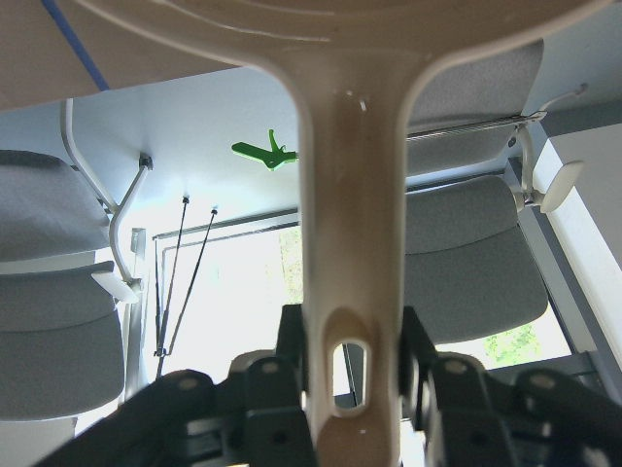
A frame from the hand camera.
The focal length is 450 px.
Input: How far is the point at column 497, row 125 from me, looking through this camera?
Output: 114.3 cm
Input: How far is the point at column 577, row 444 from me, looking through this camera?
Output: 9.6 cm
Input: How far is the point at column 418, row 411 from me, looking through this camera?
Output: 12.1 cm
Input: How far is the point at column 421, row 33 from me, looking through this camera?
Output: 13.1 cm
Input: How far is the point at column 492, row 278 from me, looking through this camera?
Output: 127.3 cm
